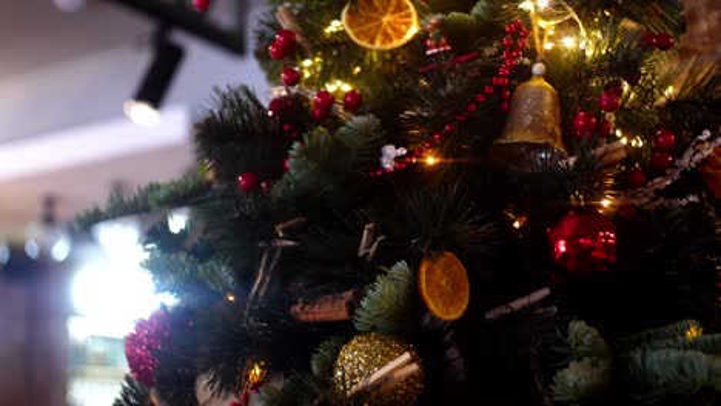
Which of the red bauble located at (x=145, y=346) and the dried orange slice located at (x=444, y=286) is at the greater distance from the camera?
The red bauble, by depth.
Okay, and how long is the golden bell ornament located at (x=532, y=128)? A rough figure will do.
I make the golden bell ornament located at (x=532, y=128) about 100 millimeters.
What's the depth of the pine branch located at (x=148, y=199) in this frame? A rough figure will do.
Maybe 1350 millimeters.
depth of the golden bell ornament located at (x=532, y=128)
A rough figure will do.
1068 millimeters or so.
how big is the dried orange slice located at (x=444, y=286) lengthwise
A rough figure will do.
around 56 millimeters
